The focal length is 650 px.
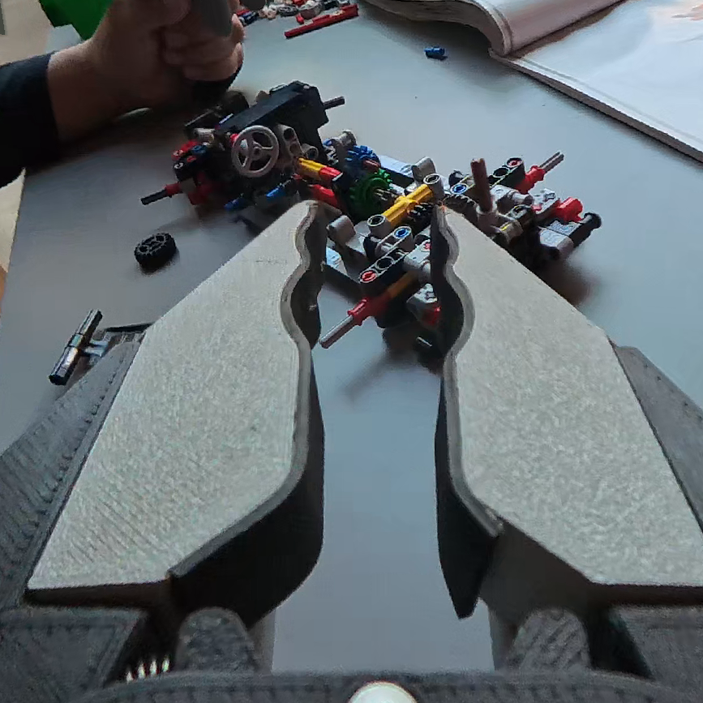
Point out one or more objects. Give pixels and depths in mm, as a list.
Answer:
- chassis [385,199]: 264 mm
- black gear [156,250]: 317 mm

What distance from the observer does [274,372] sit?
0.091 m

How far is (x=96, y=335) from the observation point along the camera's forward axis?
0.975ft

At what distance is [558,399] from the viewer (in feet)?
0.282

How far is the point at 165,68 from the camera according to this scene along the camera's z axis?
0.414m

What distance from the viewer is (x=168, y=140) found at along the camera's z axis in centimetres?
41.9

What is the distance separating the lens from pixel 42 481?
0.254 feet

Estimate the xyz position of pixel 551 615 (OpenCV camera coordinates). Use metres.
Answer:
(0.019, 0.024, 0.063)

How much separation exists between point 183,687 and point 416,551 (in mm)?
137

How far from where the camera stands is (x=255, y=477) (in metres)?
0.077

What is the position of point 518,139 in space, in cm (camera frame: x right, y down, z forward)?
(8.3, -10.7, 30.7)

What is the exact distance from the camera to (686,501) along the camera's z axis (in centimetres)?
7.3
